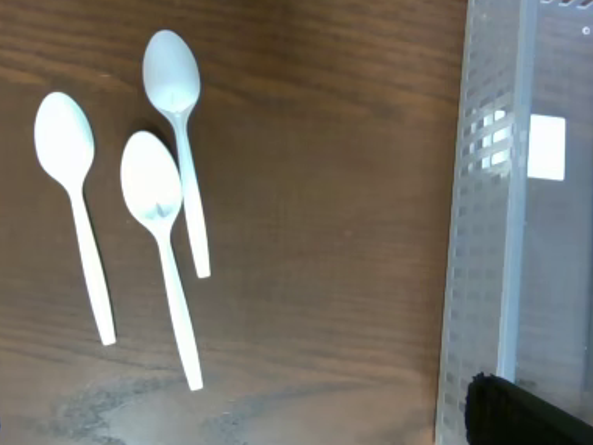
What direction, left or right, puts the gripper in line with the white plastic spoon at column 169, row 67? left
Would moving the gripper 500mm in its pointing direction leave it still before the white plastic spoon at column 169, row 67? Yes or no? no
